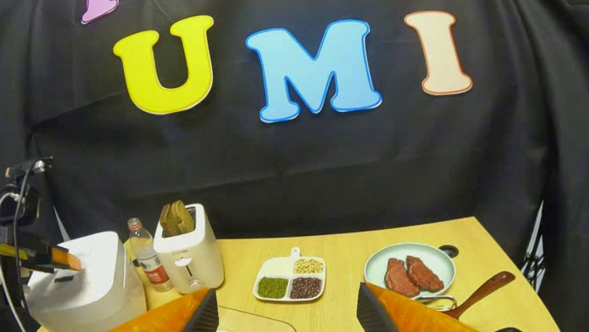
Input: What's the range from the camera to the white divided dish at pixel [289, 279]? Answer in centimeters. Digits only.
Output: 58.1
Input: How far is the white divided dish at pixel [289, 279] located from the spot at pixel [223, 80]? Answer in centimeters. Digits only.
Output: 61.3
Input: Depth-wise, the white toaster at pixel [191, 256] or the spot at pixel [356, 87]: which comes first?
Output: white toaster at pixel [191, 256]
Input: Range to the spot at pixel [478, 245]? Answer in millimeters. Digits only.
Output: 577
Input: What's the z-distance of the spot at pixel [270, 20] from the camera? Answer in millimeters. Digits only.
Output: 699
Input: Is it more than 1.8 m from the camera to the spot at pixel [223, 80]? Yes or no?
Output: No
